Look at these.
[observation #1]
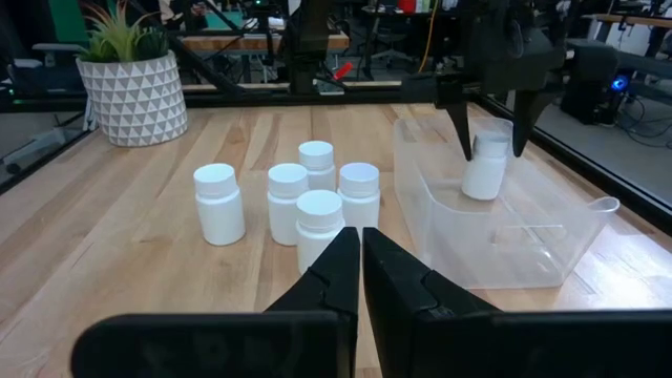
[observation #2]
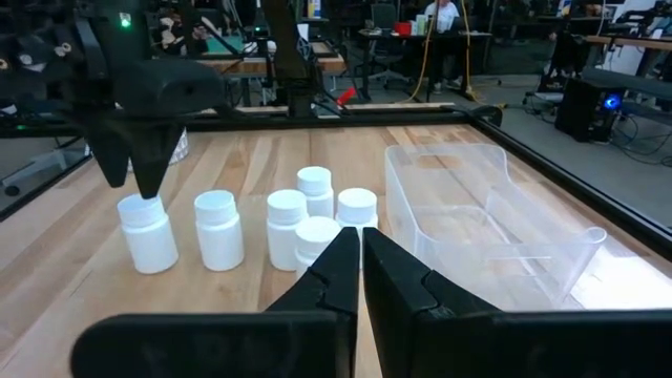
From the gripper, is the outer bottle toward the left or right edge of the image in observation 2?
Left.
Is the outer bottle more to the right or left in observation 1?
Left.
